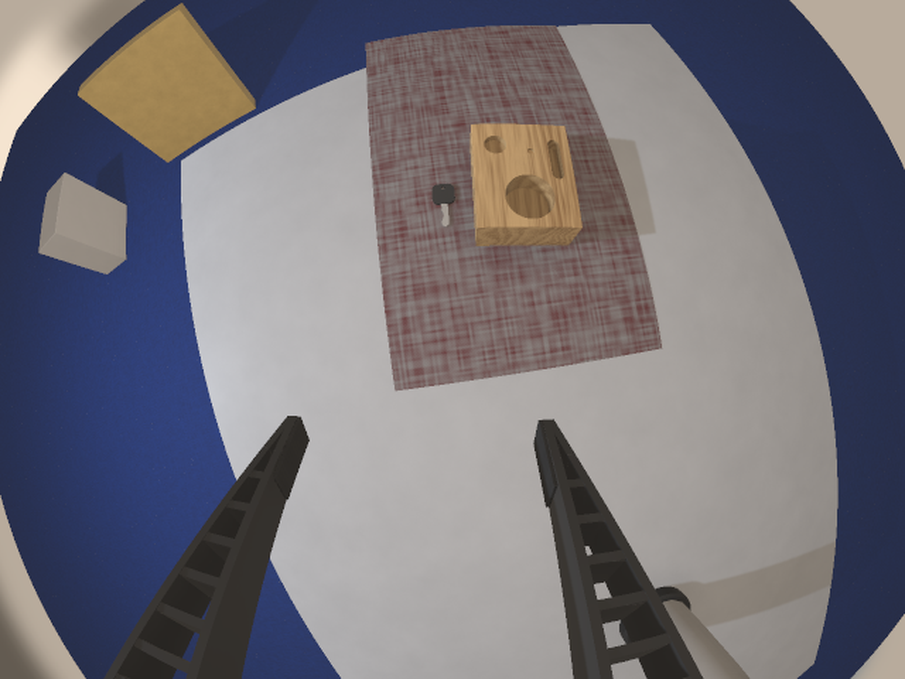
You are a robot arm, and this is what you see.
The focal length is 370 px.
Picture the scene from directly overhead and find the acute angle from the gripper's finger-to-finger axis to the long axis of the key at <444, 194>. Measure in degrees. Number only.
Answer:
86
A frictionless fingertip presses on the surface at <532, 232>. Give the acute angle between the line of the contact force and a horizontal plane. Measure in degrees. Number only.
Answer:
2
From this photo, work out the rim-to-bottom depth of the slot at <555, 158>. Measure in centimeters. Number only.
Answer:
1.6
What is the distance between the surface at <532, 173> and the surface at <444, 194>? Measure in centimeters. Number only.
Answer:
9.4
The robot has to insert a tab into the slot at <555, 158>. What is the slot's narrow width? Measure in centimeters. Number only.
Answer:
1.2
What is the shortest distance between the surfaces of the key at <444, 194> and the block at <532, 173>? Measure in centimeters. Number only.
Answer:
1.9
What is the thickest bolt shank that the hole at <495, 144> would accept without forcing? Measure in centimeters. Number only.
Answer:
2.1
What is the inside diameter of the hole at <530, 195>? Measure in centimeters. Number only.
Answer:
4.6
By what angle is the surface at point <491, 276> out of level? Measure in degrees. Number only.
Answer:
0
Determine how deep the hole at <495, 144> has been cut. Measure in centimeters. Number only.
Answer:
0.8
